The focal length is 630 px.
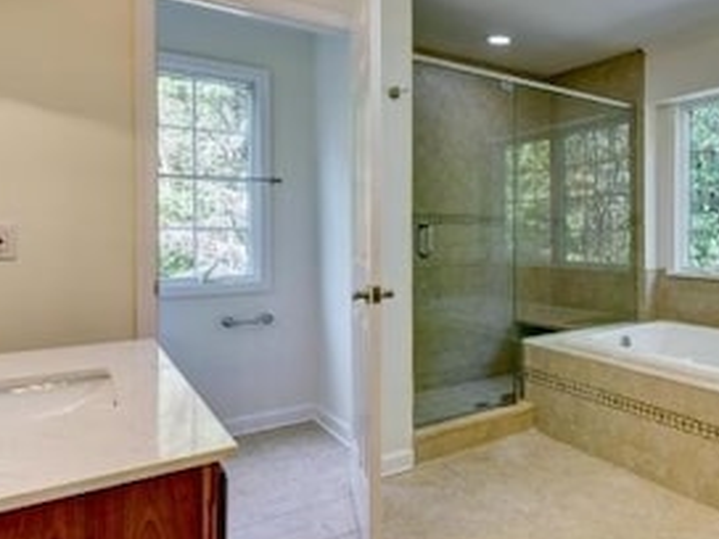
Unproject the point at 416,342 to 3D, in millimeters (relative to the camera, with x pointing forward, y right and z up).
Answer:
(3342, 309, -375)

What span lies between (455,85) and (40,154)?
1.92 metres

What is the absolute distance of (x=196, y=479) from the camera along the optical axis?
1.21 metres

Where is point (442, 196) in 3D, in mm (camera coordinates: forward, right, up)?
(3456, 459, 395)

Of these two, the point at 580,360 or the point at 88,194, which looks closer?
the point at 88,194

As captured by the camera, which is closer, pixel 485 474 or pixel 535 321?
pixel 485 474

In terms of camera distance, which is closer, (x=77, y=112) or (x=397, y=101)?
(x=77, y=112)

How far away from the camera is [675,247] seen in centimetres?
338

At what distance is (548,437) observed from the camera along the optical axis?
3115 mm

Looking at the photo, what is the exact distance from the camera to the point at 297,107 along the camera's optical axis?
370cm

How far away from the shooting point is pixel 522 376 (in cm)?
338

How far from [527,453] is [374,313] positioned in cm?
137

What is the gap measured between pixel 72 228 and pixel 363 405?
1083mm

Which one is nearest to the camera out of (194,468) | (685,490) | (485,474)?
(194,468)

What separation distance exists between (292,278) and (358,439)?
1.56 meters

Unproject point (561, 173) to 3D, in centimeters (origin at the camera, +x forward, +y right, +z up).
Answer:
(379, 125, 60)

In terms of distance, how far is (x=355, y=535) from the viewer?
2421 mm

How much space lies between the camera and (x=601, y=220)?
3766 millimetres

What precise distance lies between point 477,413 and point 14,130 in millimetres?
2180

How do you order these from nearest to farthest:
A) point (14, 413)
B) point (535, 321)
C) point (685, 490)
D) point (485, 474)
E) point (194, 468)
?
1. point (194, 468)
2. point (14, 413)
3. point (685, 490)
4. point (485, 474)
5. point (535, 321)

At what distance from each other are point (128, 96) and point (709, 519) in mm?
2538

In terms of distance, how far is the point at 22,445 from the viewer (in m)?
1.34

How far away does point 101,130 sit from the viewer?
2386 millimetres
